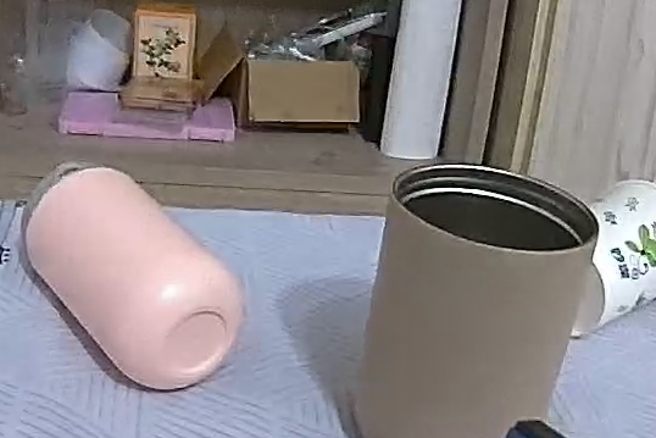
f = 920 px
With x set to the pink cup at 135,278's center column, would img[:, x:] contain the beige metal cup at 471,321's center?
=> yes
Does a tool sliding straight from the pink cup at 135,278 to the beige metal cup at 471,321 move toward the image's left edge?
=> no
